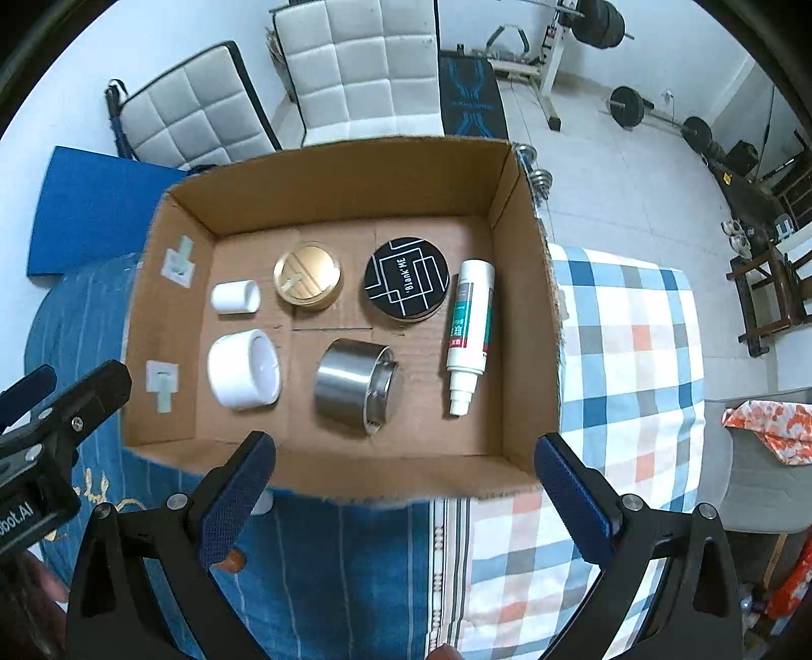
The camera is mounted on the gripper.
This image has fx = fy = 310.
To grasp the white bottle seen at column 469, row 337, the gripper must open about 3.1 centimetres.
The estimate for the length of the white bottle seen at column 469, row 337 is 12.9 centimetres.
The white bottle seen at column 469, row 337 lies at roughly 24.2 centimetres from the camera.
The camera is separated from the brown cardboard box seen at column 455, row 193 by 26.1 centimetres.
